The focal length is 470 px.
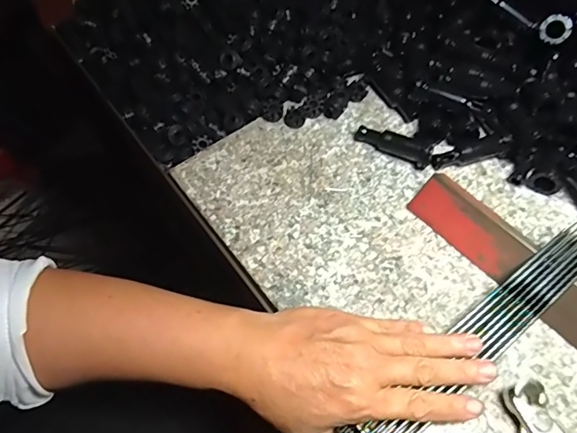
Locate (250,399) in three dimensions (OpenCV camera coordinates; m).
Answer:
(-0.025, 0.117, 0.302)

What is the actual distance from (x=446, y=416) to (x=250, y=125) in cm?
28.2

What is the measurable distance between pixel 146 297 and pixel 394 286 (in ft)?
0.602

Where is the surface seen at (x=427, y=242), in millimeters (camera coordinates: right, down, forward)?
(111, 21, 386)

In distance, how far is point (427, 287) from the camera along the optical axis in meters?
0.367

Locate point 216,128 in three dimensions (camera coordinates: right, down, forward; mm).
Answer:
(-67, -82, 433)

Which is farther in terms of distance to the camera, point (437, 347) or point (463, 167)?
point (463, 167)

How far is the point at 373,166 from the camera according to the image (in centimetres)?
41.9

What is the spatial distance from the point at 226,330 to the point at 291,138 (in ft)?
0.651

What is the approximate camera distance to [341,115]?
44.6 cm

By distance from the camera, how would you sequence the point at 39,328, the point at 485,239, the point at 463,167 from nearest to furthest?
the point at 39,328, the point at 485,239, the point at 463,167

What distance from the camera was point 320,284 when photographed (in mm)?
364

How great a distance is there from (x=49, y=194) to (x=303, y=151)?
1.132 metres

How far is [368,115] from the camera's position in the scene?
44.9cm

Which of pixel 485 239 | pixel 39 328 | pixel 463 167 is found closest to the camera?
pixel 39 328

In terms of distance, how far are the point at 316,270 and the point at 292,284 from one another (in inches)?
0.86

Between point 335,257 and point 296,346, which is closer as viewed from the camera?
point 296,346

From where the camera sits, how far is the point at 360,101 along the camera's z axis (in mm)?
456

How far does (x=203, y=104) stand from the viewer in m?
0.449

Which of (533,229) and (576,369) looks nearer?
(576,369)

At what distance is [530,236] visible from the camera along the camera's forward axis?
1.287ft

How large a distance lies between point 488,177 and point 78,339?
348mm

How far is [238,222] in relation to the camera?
386 millimetres
